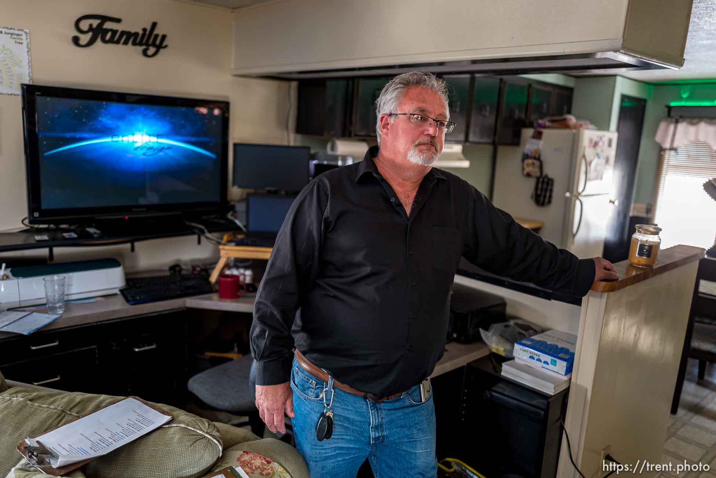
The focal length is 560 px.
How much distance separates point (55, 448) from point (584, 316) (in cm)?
160

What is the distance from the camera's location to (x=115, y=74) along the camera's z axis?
2.89 meters

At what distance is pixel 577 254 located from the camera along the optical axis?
5090mm

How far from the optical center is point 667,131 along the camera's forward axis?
19.3ft

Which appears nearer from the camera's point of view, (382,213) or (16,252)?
(382,213)

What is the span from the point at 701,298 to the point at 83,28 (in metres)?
3.70

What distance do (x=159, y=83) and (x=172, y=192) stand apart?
0.60 meters

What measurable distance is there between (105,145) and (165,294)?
0.78 m

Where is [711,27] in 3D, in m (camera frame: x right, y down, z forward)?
(2.02, -1.20, 3.22)

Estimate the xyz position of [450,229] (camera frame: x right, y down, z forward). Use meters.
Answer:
(0.27, -0.03, 1.67)

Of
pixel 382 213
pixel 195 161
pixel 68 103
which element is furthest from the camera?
pixel 195 161

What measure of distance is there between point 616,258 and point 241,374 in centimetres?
475

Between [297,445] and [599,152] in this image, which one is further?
[599,152]

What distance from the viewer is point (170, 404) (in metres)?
2.75

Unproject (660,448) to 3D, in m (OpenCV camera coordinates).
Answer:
(1.46, 1.01, 2.72)

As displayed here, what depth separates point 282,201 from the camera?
9.91ft

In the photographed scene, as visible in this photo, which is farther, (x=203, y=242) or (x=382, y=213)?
(x=203, y=242)

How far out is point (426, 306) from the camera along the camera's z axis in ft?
5.27

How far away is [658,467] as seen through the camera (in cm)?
270

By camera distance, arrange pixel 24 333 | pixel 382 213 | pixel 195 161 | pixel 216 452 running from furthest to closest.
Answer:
1. pixel 195 161
2. pixel 24 333
3. pixel 382 213
4. pixel 216 452

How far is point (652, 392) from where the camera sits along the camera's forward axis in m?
2.45

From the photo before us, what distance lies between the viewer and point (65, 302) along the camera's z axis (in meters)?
2.53

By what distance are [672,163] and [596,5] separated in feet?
16.3
